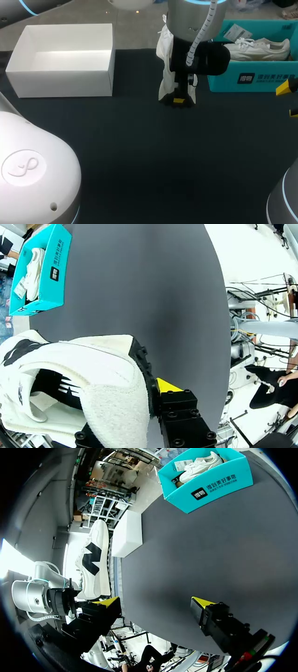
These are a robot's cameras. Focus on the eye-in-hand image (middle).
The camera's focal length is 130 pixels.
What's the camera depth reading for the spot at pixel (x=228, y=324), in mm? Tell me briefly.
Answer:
About 439 millimeters from the camera.
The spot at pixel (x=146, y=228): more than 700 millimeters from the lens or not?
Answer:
No.
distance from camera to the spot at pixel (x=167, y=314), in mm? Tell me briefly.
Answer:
Roughly 439 millimeters from the viewpoint.
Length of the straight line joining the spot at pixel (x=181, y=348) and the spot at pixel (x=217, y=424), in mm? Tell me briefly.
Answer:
roughly 527 millimeters
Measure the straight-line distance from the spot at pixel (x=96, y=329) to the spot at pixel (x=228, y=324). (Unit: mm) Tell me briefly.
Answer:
524 millimeters or so.
